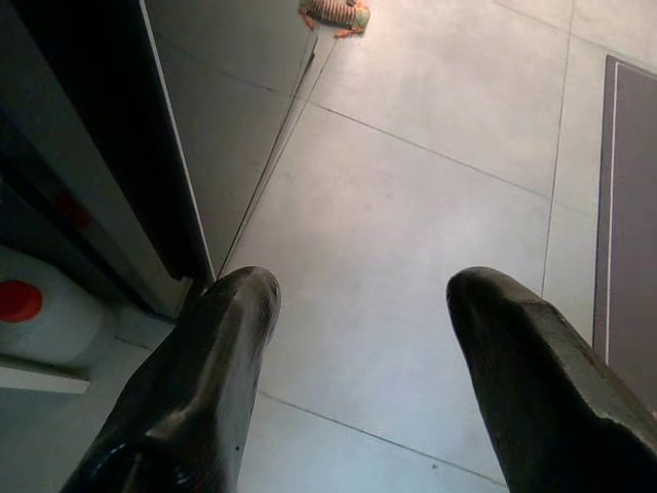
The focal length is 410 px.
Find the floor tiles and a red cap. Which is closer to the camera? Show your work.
Floor tiles: at (411, 227), depth ≈ 87.9 cm
Red cap: at (36, 309), depth ≈ 46.6 cm
Comparison: 46.6 < 87.9
Closer: red cap
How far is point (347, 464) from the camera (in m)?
0.683
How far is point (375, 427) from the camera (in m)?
0.711
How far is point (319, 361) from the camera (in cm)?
73.6
